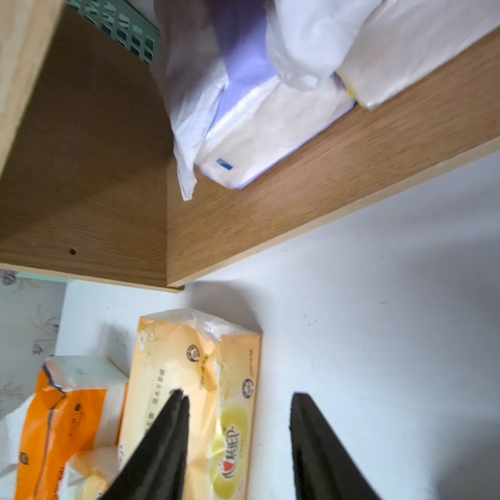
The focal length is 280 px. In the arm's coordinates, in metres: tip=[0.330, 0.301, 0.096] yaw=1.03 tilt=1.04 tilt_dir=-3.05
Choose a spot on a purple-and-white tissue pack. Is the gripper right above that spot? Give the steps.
Purple-and-white tissue pack: at (246, 108)
Where the gripper would land: (347, 385)
Gap right in the picture ~ -0.004 m
Gap up in the picture ~ 0.129 m
Picture right, in the arm's axes = (cos(yaw), sin(yaw)) = (cos(1.03), sin(1.03)) = (0.515, 0.857)
Picture up, in the arm's axes = (-sin(yaw), cos(yaw)) = (-0.857, 0.515)
Move = gap right * picture right + gap up * picture up = -0.004 * (0.515, 0.857) + 0.129 * (-0.857, 0.515) = (-0.113, 0.063) m
Target = tip + move = (0.330, 0.301) + (-0.113, 0.063) = (0.217, 0.364) m
Distance to move = sqrt((-0.113)**2 + 0.063**2) = 0.129 m
Lined up (within 0.02 m)? 0.129 >= 0.02, so no
